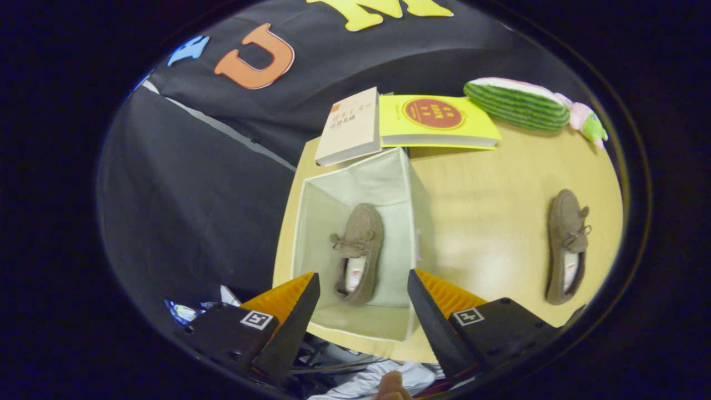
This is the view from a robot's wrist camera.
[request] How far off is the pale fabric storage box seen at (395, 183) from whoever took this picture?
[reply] ~31.3 cm
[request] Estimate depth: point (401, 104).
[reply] ~37.1 cm
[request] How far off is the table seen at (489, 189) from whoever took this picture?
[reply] ~30.7 cm
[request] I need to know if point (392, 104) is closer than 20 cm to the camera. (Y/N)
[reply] N
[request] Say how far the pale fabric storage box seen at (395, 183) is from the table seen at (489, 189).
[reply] ~20.2 cm
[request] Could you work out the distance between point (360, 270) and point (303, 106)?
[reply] ~68.8 cm
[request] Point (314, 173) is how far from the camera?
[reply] ~63.6 cm
